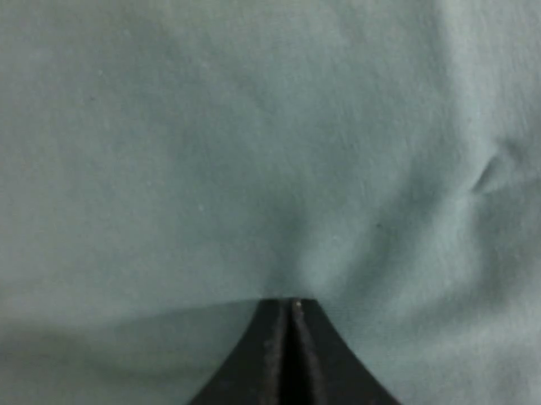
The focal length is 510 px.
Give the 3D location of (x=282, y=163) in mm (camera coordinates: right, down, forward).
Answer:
(2, -8, 107)

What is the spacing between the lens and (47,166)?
0.361ft

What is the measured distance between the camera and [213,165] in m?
0.108

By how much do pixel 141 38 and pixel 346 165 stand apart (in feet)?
0.158

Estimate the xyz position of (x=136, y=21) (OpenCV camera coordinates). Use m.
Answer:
(-0.026, -0.035, 0.101)

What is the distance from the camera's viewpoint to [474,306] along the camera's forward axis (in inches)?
4.27

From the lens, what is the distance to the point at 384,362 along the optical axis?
11.4 cm

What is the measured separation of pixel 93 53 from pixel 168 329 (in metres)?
0.063

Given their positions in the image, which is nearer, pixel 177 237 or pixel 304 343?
pixel 304 343

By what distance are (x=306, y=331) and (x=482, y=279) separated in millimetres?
40

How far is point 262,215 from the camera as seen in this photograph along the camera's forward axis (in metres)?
0.111

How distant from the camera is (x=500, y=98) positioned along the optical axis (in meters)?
0.099

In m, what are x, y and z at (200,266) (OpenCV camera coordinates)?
(-0.016, 0.015, 0.115)

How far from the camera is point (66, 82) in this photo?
105 mm

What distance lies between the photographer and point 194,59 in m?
0.102

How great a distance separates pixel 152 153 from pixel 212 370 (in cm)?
5.3

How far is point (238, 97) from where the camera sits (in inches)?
4.09

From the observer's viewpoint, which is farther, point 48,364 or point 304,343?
point 48,364

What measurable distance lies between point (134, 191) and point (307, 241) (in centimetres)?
3.9
